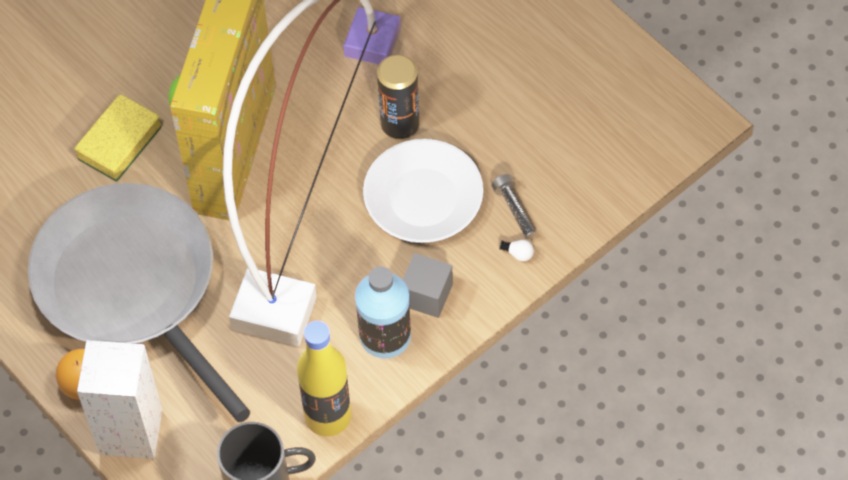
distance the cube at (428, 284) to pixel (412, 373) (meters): 0.1
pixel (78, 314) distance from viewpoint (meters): 3.0
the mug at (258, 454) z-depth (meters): 2.9
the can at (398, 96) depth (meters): 3.0
